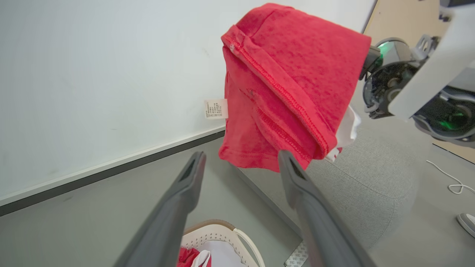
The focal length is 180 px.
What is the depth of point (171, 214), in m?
0.068
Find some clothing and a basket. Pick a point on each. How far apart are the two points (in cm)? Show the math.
Clothing: pixel (295, 56), depth ≈ 16.4 cm
Basket: pixel (218, 230), depth ≈ 46.6 cm
Offset in the image plane ≈ 32.6 cm
Depth offset = 46.6 - 16.4 = 30.2 cm
Distance = √(offset in the image plane² + depth offset²) = √(32.6² + 30.2²) = 44.4 cm
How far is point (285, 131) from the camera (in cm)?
16.2
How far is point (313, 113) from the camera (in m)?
0.152
